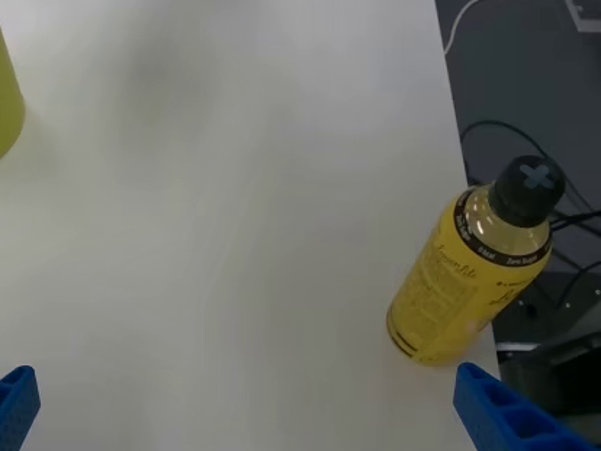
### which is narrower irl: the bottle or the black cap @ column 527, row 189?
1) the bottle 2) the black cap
2)

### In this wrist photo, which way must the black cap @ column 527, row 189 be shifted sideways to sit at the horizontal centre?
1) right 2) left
2)

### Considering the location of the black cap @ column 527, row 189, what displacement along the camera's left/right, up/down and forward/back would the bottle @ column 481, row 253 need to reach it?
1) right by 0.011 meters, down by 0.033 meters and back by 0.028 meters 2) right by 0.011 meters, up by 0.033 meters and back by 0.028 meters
2)

